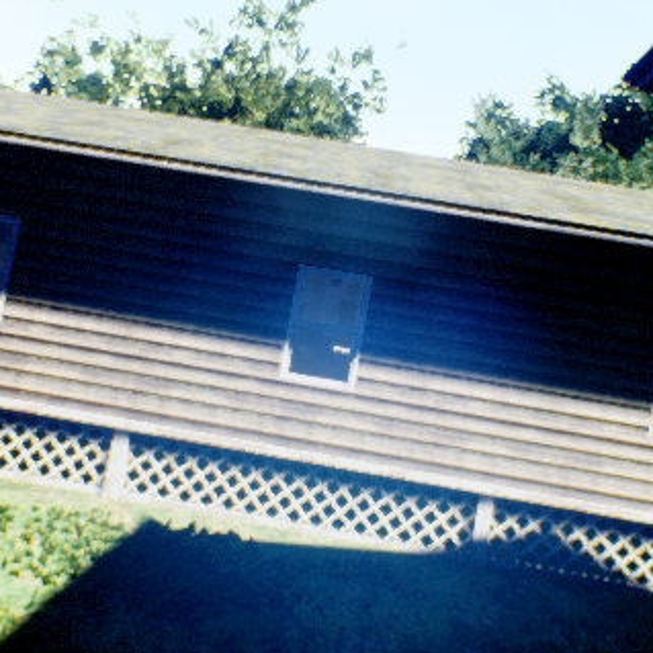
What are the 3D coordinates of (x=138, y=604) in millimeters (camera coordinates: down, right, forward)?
(1799, -1217, 4533)

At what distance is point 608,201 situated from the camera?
10.4 m

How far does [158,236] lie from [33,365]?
2.47 m

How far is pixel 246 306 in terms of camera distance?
9128mm

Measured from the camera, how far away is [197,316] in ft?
30.1

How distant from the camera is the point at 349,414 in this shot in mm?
9019

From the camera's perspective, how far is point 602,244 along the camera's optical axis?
28.3 feet

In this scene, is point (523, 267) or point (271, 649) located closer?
point (271, 649)

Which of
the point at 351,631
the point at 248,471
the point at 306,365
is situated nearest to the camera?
the point at 351,631

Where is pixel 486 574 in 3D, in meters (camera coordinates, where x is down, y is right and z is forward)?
(3.13, 2.07, 8.60)

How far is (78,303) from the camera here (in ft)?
30.5

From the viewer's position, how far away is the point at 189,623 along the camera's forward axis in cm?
444

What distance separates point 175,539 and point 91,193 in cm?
560

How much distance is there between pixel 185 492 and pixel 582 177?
73.7 m

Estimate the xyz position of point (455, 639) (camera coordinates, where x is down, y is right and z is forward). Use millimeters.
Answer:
(2189, 927, 4795)

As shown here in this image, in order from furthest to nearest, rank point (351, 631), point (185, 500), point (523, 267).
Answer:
point (185, 500)
point (523, 267)
point (351, 631)

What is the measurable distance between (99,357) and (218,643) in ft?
19.1

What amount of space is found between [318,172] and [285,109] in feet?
71.3

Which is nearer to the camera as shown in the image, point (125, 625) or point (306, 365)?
point (125, 625)

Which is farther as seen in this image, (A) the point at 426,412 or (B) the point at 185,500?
(B) the point at 185,500

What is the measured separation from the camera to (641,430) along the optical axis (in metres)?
8.72

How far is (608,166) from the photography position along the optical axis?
230 ft

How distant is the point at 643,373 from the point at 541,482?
6.60ft
